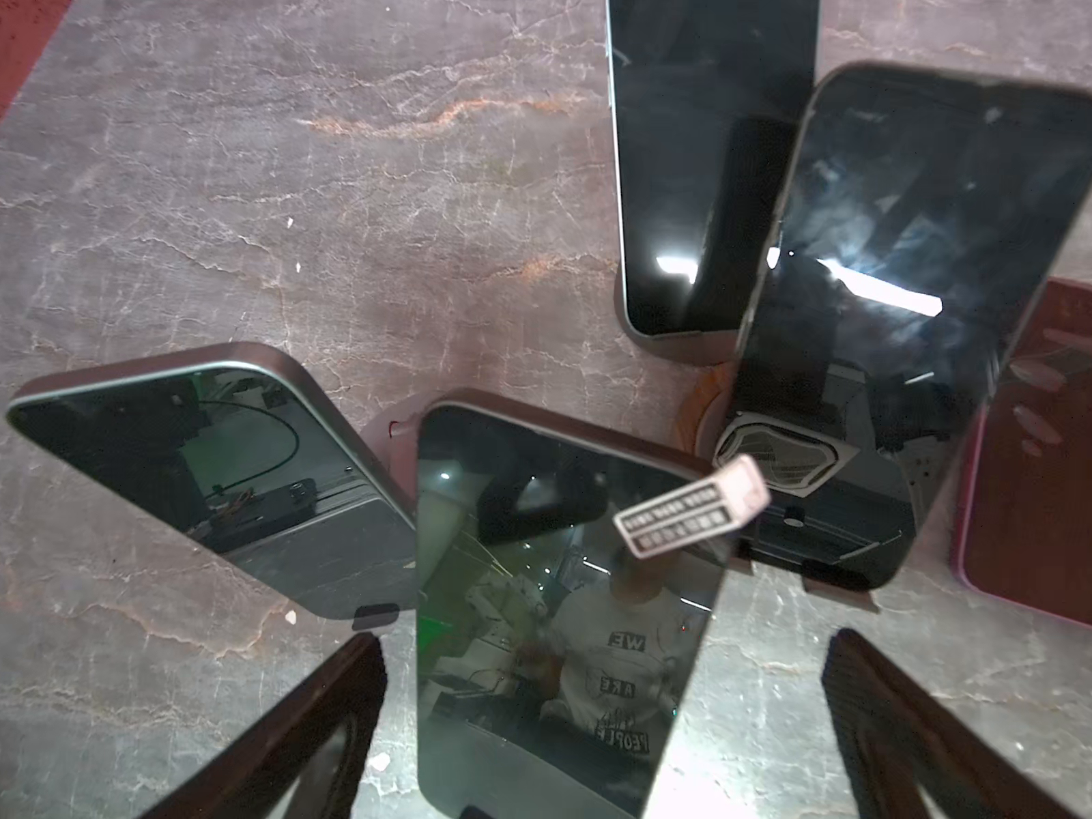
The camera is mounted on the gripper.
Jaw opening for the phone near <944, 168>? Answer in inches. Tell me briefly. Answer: The phone near <944, 168> has a width of 2.9 in.
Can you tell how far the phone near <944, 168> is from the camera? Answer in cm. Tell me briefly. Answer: Looking through the camera, the phone near <944, 168> is about 11.8 cm away.
